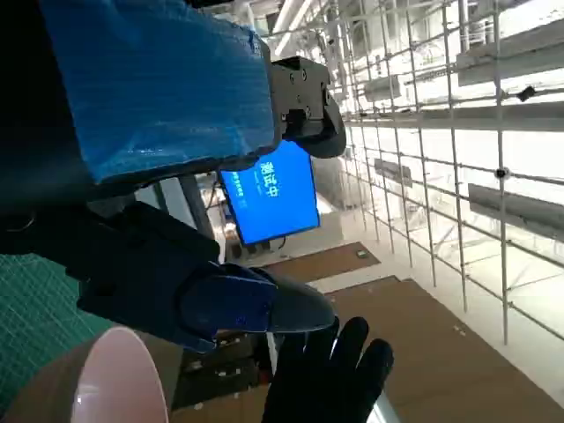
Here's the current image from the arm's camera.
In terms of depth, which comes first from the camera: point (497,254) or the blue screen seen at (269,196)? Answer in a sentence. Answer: The blue screen seen at (269,196) is closer.
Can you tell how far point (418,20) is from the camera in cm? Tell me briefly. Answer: Estimated at 337 cm.
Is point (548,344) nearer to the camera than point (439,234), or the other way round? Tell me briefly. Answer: Looks like point (548,344).
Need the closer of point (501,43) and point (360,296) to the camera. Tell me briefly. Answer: Point (501,43).
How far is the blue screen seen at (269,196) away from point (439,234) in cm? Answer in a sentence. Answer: It comes to 312 cm.
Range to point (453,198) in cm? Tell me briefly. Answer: Estimated at 350 cm.
